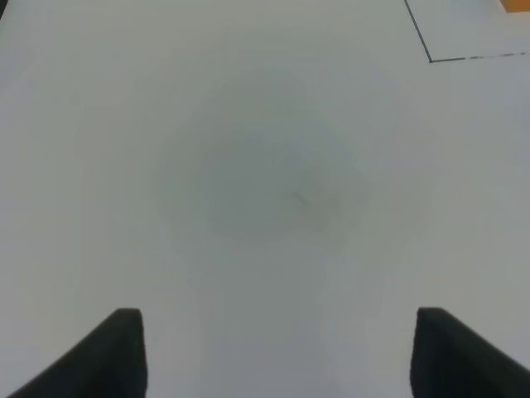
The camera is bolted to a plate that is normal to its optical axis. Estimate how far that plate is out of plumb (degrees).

56

